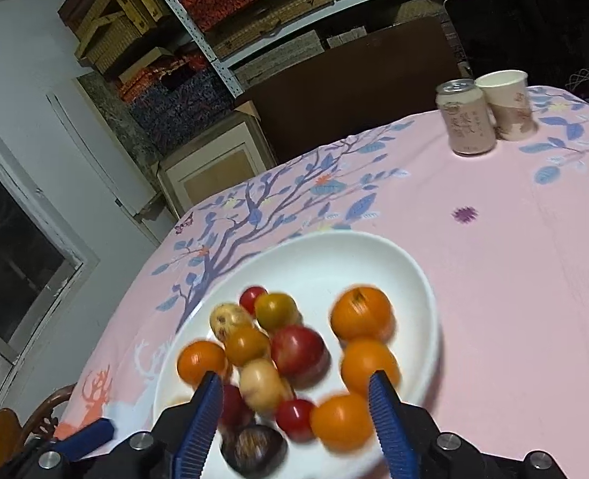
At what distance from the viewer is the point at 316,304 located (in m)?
0.29

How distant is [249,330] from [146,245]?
1.48 metres

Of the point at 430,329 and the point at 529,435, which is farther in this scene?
the point at 430,329

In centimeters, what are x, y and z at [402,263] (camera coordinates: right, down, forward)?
(8.3, 1.7, 24.4)

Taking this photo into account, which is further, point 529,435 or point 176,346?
point 176,346

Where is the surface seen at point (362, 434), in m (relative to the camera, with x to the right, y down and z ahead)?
(0.039, 0.108, 0.159)

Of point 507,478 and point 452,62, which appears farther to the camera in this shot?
point 452,62

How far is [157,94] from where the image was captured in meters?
1.48

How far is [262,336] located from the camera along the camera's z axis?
0.26 metres

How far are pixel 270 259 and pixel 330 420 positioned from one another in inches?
8.02

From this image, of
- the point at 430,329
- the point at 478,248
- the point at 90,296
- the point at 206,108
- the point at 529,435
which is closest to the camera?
the point at 529,435

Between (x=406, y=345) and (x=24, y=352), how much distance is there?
1417 millimetres

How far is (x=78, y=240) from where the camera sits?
1261mm

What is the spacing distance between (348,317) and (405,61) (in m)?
1.18

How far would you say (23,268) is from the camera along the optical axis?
110.8 cm

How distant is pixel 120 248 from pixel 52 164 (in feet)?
1.78

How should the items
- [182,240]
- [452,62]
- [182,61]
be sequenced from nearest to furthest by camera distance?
1. [182,240]
2. [452,62]
3. [182,61]

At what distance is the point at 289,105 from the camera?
1.29 meters

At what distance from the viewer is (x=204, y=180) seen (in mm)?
1516

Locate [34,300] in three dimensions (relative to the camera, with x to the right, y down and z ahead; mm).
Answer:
(-1138, 210, 1093)

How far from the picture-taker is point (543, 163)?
28.9 centimetres

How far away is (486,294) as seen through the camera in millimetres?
218

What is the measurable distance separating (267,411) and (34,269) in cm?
150.0
